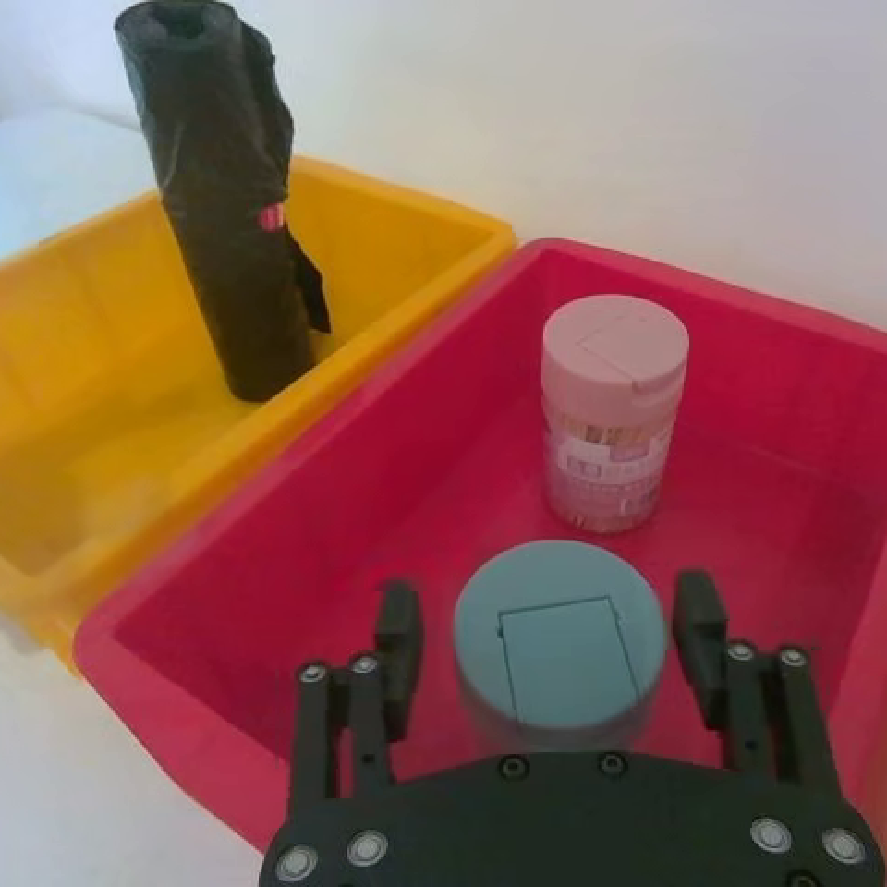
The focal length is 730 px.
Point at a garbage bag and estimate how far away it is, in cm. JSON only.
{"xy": [217, 124], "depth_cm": 24.0}
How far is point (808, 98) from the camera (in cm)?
29.8
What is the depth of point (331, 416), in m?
0.23
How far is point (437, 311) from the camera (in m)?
0.28
